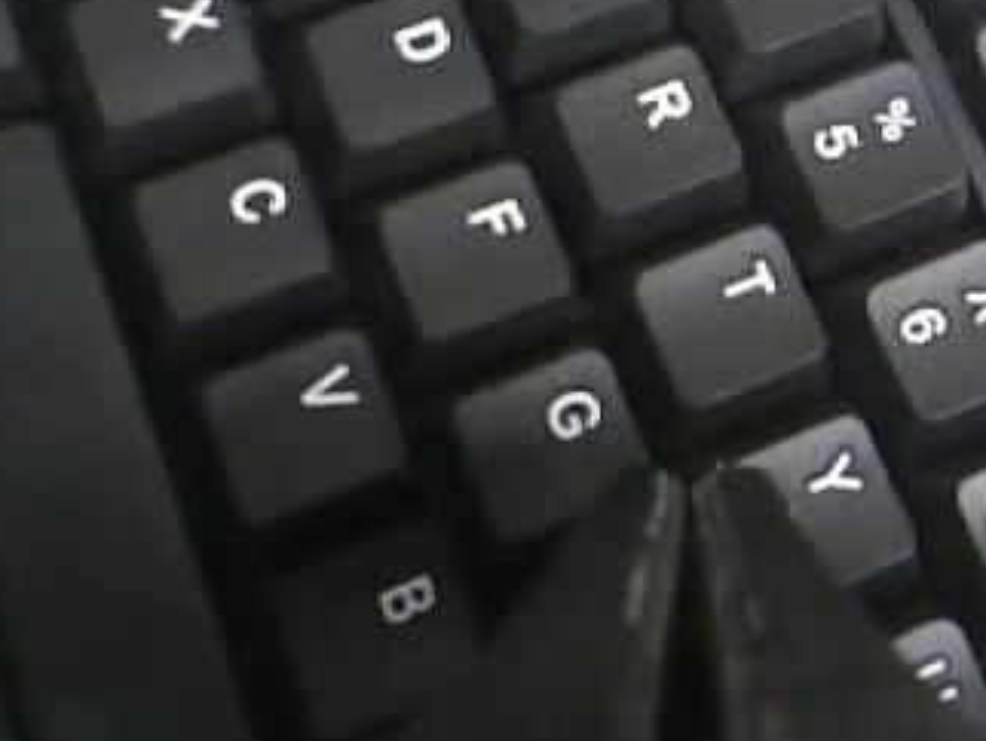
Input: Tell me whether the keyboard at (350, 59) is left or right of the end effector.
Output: Left
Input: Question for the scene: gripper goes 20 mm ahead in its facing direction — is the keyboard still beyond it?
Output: Yes
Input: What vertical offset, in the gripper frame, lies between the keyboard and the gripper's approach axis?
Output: 40 mm up
